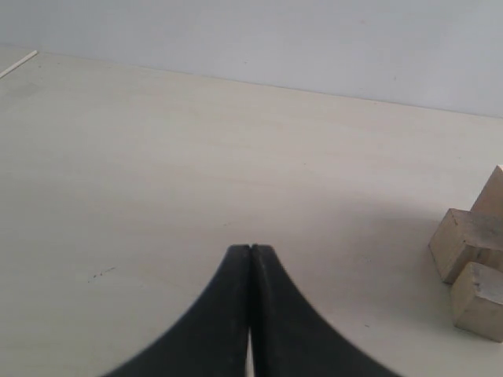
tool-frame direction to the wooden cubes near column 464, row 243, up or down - Down
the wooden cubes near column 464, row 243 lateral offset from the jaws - Right: 18.0 cm
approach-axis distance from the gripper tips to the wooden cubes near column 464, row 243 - 18.9 cm
